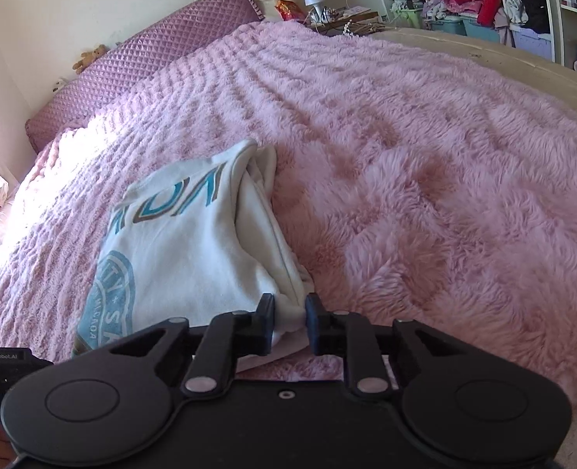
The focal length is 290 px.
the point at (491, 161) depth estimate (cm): 18.3
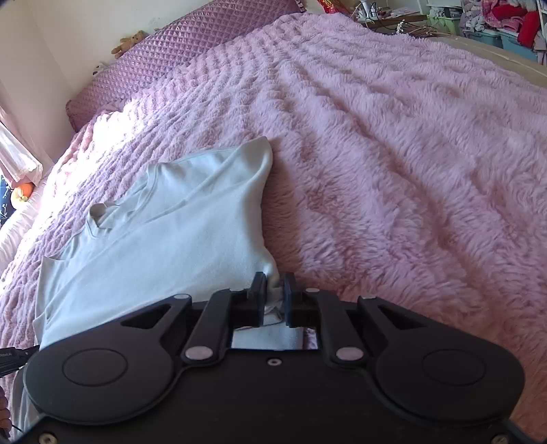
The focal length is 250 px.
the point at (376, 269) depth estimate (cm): 13.5
